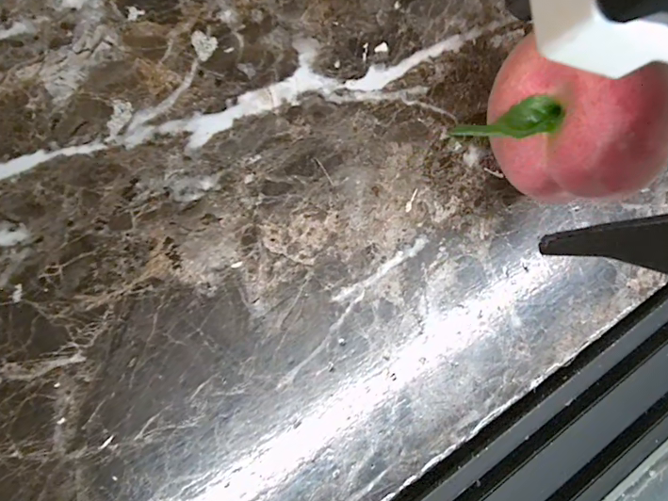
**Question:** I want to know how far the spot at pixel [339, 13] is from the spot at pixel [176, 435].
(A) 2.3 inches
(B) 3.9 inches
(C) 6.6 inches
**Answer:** C

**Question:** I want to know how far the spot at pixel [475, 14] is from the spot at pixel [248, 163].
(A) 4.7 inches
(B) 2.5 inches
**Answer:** A

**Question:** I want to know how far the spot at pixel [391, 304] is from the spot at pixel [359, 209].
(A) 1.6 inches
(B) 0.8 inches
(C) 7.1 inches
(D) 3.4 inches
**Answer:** A

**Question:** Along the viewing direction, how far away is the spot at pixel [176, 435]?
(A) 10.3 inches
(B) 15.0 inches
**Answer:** A

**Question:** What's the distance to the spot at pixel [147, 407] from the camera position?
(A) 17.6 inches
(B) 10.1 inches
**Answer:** B

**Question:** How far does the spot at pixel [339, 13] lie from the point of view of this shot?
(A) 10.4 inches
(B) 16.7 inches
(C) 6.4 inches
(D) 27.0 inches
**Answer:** A

